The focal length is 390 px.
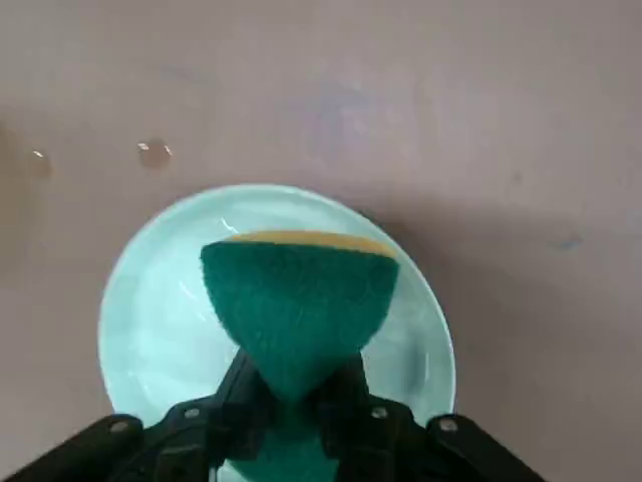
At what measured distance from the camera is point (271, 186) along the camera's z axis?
0.18 m

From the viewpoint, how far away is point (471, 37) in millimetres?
167

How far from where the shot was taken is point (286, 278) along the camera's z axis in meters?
0.12

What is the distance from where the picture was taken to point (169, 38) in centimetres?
19.2

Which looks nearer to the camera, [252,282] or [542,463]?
[252,282]

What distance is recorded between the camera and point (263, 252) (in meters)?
0.12

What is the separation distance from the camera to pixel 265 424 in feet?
0.38

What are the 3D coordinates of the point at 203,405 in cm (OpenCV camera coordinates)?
(-3.3, 4.4, 10.6)

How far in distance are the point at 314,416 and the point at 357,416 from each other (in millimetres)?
25

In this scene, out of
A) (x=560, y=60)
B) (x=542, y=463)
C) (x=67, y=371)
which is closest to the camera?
(x=560, y=60)

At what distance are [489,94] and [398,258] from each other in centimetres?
8.2

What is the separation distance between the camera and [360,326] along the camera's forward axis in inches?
4.62

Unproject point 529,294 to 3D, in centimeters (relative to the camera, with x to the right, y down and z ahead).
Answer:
(9.6, 2.3, 18.1)

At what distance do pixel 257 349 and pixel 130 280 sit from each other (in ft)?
0.39

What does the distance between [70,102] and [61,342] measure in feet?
0.47

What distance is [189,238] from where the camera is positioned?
0.660 feet

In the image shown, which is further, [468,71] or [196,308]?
[196,308]

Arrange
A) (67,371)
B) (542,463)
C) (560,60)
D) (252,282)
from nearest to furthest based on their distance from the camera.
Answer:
(252,282)
(560,60)
(542,463)
(67,371)

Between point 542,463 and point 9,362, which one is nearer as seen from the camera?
point 542,463

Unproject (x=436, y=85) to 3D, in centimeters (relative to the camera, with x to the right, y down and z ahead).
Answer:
(5.1, -7.1, 17.3)

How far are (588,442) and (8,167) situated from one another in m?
0.34

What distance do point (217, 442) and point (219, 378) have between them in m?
0.12

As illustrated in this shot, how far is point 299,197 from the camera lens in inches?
7.12
